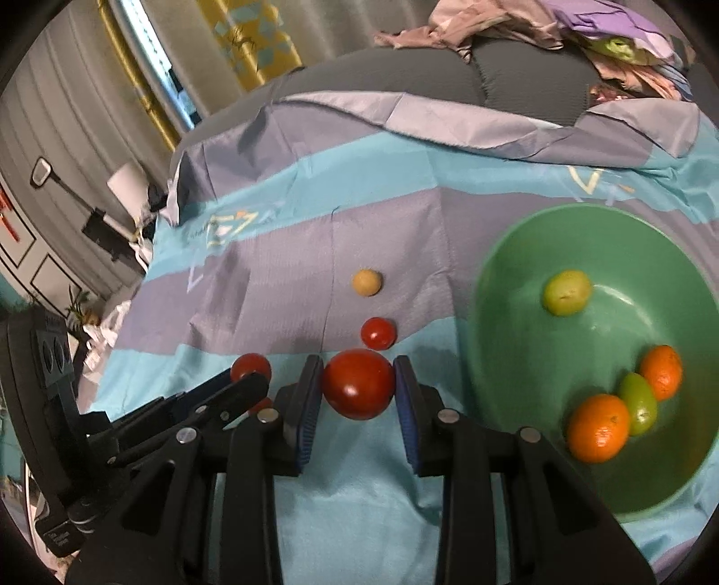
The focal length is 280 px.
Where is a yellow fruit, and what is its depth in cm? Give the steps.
Position in the image: (366, 282)
Endpoints: (351, 283), (383, 283)
Size in pixels = 383 - 351 = 32 px
Physical size ≈ 2.9 cm
Distance from the camera = focal length × physical size / size in pixels = 280 × 2.9 / 32 = 25.4 cm
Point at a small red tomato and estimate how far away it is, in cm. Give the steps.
Position in the image: (379, 333)
Endpoints: (360, 334), (397, 334)
Size in pixels = 397 - 360 = 37 px
Physical size ≈ 2.9 cm
Distance from the camera = focal length × physical size / size in pixels = 280 × 2.9 / 37 = 21.9 cm
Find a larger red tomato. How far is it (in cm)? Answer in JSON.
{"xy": [358, 383], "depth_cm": 10.2}
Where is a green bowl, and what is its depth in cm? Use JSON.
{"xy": [503, 342], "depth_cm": 18.0}
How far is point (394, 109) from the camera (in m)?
0.394
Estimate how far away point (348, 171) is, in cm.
42.8
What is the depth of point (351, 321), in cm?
25.2
